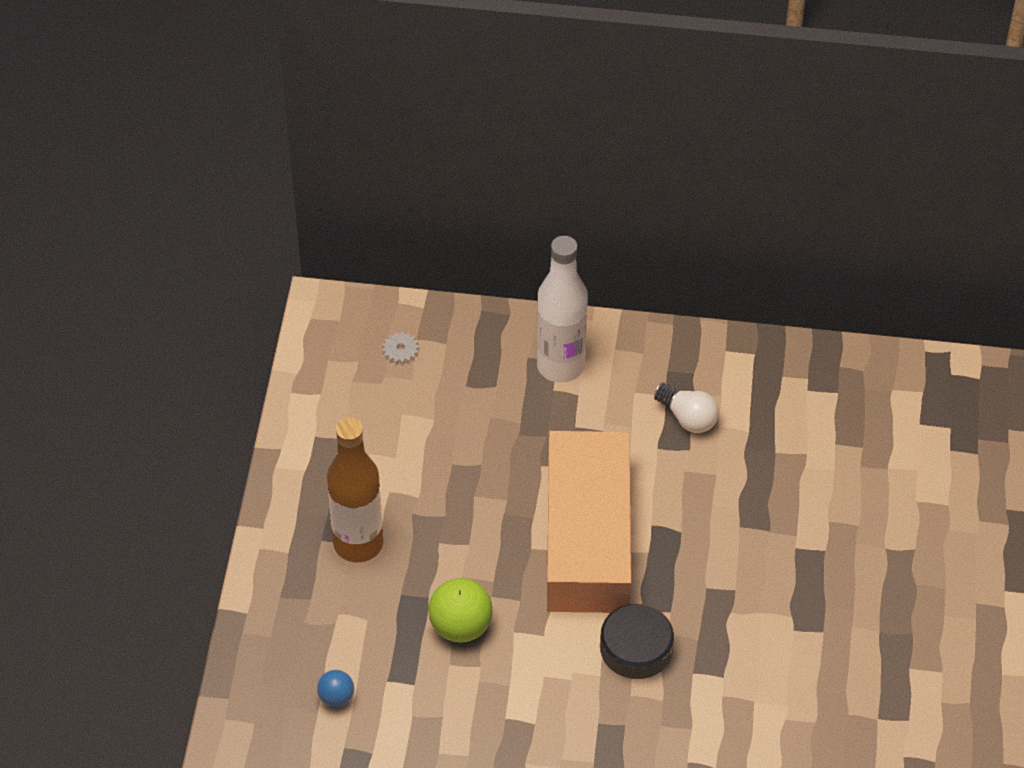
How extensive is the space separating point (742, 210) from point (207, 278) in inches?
48.17

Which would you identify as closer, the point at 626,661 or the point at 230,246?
the point at 626,661

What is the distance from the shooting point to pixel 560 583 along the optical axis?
3091 millimetres

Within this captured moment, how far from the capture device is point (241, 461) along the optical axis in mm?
4092

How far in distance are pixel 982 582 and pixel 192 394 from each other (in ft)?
4.813

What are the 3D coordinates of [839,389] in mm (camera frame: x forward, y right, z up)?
(3336, 407, -7)

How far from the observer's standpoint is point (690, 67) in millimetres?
3168

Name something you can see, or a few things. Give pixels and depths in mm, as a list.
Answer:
- box (588, 521): 3137 mm
- bottle (354, 496): 3071 mm

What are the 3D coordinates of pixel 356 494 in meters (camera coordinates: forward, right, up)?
(3.070, -0.178, -0.126)

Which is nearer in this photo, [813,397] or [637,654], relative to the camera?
[637,654]

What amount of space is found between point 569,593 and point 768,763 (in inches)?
11.85

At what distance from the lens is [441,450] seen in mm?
3279

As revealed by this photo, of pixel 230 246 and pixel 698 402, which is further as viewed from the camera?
pixel 230 246

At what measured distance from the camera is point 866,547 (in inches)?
125.83

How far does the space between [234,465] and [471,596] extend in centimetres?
108.7

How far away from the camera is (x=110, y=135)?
14.724ft

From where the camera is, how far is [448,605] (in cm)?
307.0

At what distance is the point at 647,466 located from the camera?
3.265m
